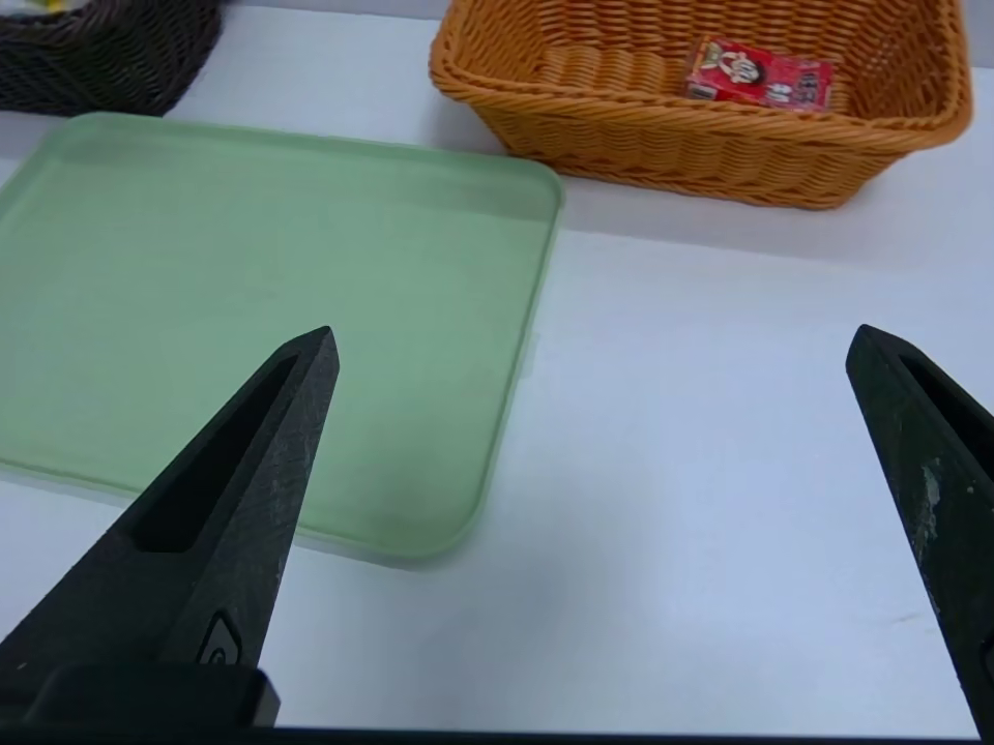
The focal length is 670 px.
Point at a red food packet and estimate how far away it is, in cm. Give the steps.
Position in the image: (736, 73)
Edges: (691, 65), (831, 90)
Apparent span = sqrt((831 - 691)**2 + (90 - 65)**2) = 142 px
Physical span ~ 8.7 cm
Distance = focal length * physical span / apparent span = 670 * 8.7 / 142 = 41.0 cm
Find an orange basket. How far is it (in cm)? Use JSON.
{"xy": [561, 65], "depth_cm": 49.5}
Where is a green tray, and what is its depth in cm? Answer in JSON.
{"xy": [179, 241], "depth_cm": 43.3}
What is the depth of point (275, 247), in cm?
42.5
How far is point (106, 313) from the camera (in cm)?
40.6
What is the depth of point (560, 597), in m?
0.310
